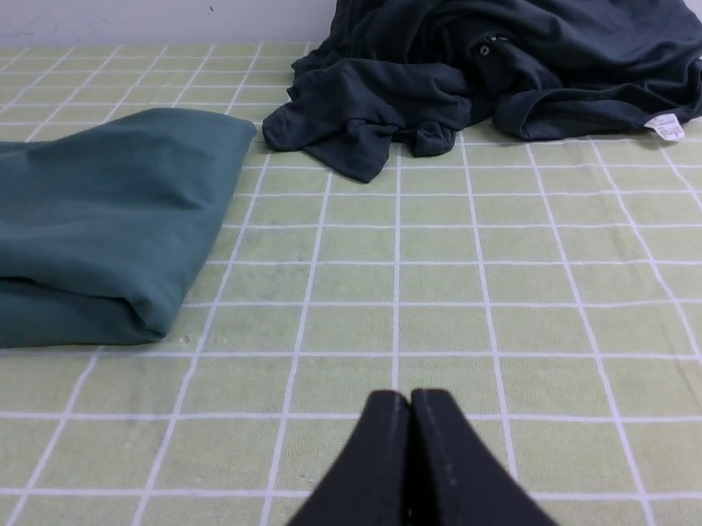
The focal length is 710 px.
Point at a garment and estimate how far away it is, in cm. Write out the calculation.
Pixel: (497, 58)
Endpoints: (288, 87), (691, 11)
Size in pixels = √((691 − 288)² + (87 − 11)²) = 410 px
True size ≈ 32.0 cm
Depth = focal length × true size ÷ size in pixels = 710 × 32.0 ÷ 410 = 55.4 cm
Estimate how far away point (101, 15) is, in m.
0.723
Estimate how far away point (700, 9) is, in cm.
69.8
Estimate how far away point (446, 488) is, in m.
0.083
